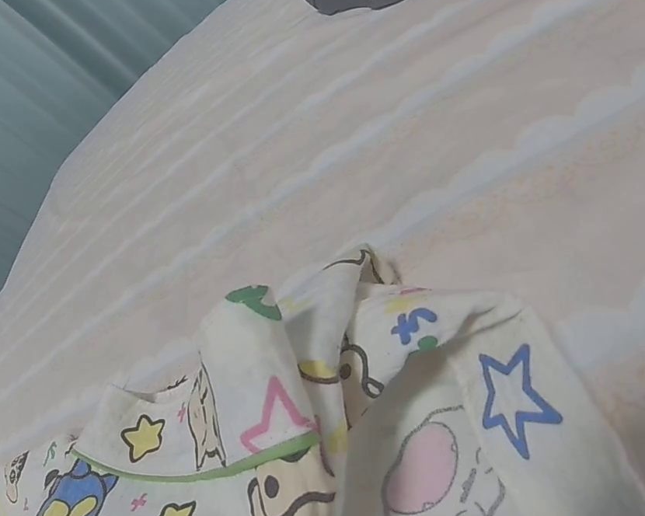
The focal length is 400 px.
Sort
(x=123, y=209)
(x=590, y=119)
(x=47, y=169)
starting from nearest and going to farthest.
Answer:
1. (x=590, y=119)
2. (x=123, y=209)
3. (x=47, y=169)

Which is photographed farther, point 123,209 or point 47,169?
point 47,169

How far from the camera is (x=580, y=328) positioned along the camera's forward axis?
10.6cm

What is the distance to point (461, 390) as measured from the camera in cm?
11.4

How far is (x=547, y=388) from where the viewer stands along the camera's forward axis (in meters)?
0.10

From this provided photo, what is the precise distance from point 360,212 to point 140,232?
0.753 ft

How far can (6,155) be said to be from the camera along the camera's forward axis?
4.587ft

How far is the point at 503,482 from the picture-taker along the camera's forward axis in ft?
0.30

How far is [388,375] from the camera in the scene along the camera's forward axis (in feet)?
0.35

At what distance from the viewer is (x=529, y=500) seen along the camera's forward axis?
8.5 cm

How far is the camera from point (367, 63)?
0.28m

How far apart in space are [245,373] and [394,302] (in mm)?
45

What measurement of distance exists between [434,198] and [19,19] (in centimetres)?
165.9

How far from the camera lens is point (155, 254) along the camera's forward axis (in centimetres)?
29.0

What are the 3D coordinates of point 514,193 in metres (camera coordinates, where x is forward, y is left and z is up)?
(0.147, -0.070, 0.025)

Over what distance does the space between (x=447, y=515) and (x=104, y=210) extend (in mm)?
491

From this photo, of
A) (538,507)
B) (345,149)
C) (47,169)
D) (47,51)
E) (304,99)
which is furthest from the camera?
(47,169)

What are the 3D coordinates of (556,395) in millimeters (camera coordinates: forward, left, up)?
(93, -61, -32)

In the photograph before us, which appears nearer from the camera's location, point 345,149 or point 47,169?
point 345,149

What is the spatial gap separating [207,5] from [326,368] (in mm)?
1517

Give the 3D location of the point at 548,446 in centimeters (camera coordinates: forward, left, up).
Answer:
(8.9, -5.9, -4.4)

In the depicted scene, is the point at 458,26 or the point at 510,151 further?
the point at 458,26

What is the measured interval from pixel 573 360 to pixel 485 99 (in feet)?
0.43
